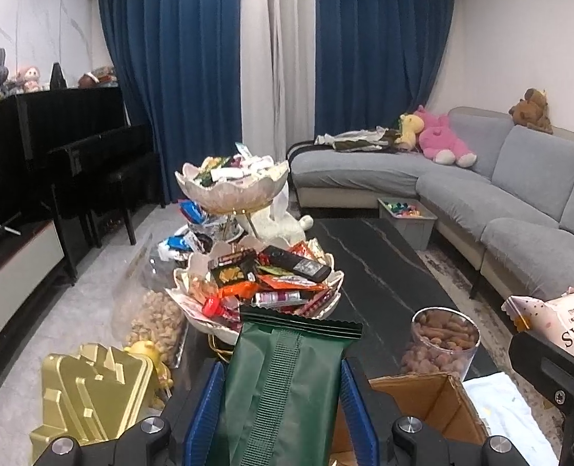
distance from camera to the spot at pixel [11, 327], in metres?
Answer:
It's about 0.894 m away.
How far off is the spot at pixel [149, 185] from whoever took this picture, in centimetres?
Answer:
Close to 224.4 cm.
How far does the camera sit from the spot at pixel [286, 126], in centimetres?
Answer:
Roughly 245.0 cm.
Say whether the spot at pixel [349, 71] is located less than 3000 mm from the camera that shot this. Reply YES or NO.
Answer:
YES
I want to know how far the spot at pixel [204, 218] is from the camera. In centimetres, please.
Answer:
About 83.8 cm from the camera.
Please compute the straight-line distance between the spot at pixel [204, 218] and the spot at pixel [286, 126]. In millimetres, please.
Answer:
About 1824 mm.
